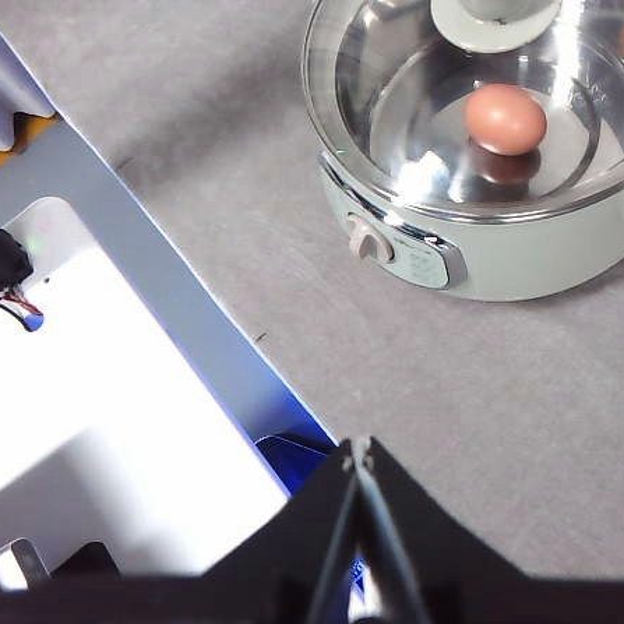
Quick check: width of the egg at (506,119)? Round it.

about 5 cm

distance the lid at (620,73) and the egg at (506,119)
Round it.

about 8 cm

